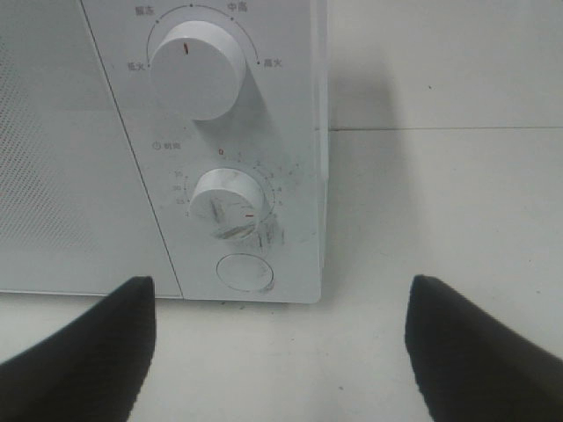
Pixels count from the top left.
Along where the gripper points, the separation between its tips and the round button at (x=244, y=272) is 14 centimetres.
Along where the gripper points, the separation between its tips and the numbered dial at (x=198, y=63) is 8 centimetres.
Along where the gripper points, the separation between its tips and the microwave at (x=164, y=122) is 11 centimetres.
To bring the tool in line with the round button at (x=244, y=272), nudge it left.
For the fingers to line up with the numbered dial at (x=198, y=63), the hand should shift 3 centimetres to the left.
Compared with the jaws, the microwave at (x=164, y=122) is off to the left.
